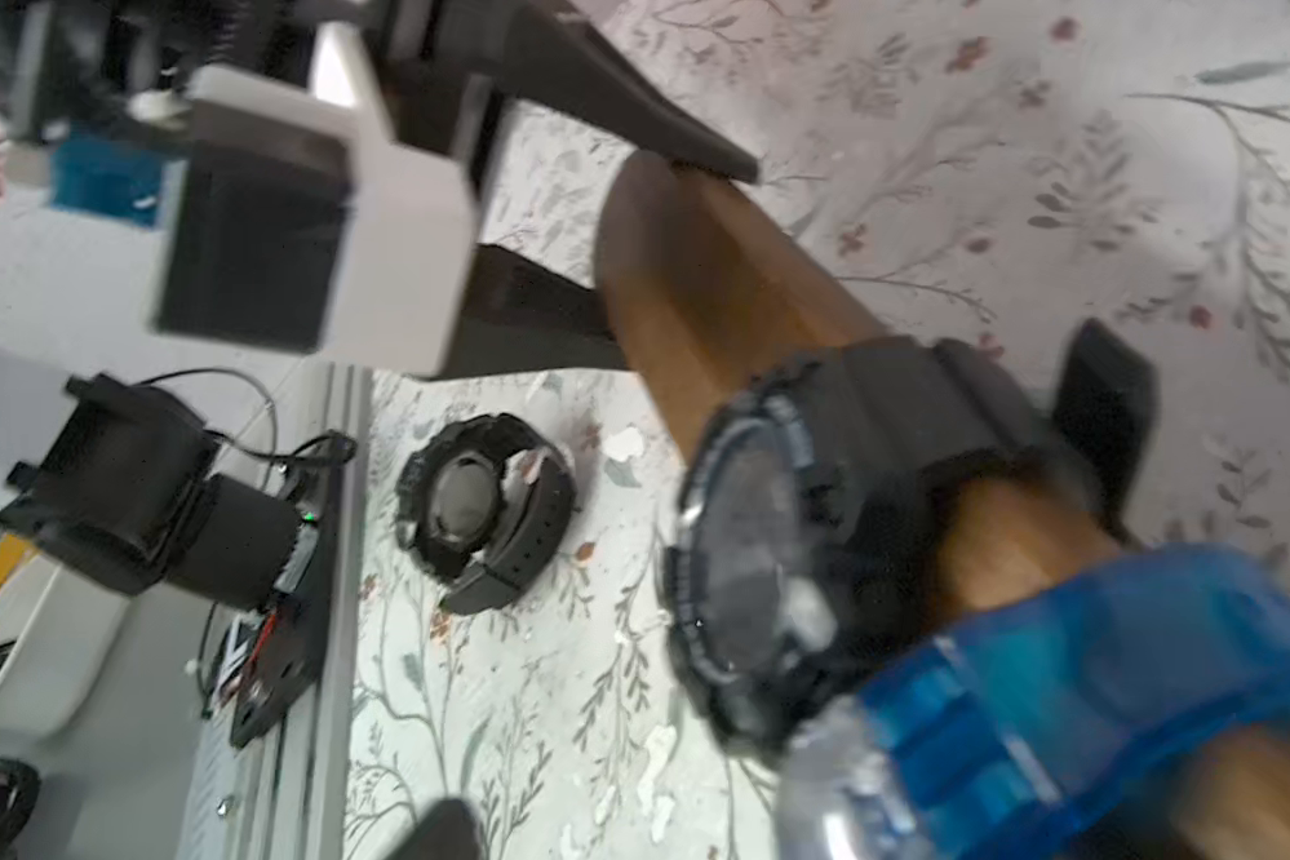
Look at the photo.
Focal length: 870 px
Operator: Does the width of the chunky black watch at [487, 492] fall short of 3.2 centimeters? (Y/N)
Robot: N
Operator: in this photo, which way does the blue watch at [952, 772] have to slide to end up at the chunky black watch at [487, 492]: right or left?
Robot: left
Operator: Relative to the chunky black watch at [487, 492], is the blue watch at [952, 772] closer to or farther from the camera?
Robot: closer
